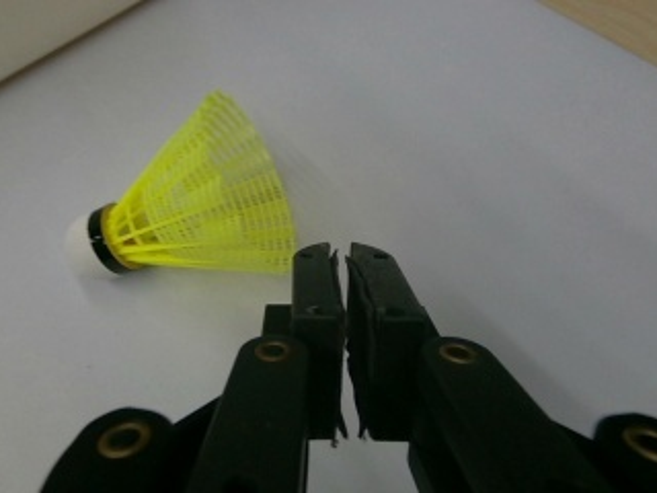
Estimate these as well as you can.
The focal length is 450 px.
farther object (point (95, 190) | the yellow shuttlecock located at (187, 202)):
point (95, 190)
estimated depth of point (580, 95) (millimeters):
198
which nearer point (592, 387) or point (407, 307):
point (407, 307)
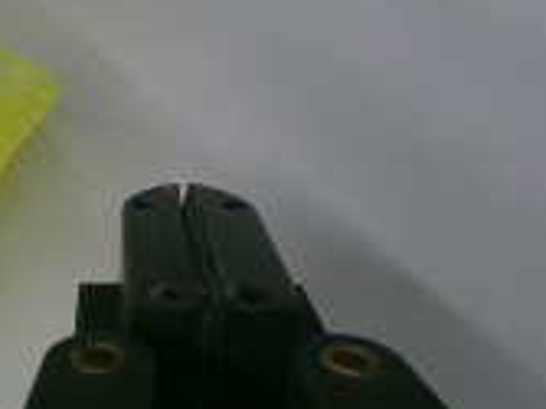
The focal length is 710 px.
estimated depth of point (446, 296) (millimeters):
129
